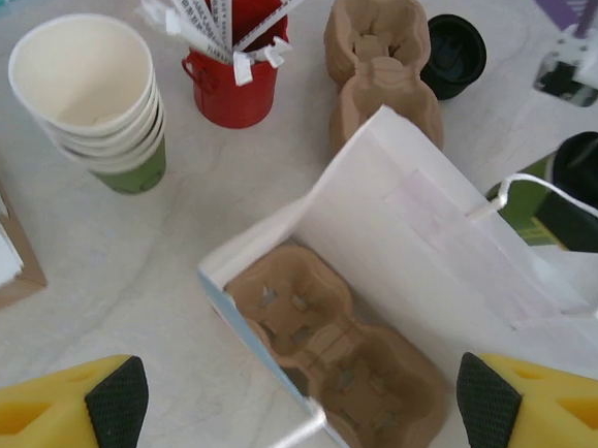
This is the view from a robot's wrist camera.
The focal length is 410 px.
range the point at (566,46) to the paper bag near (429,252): 169 mm
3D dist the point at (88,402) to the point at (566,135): 644 mm
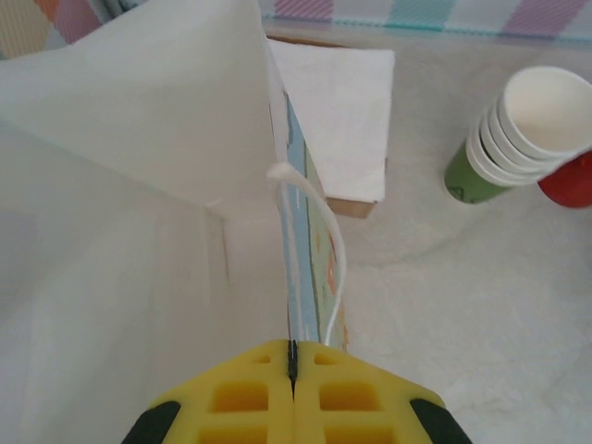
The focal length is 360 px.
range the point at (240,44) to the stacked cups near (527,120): 308 mm
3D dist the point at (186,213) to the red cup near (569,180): 442 mm
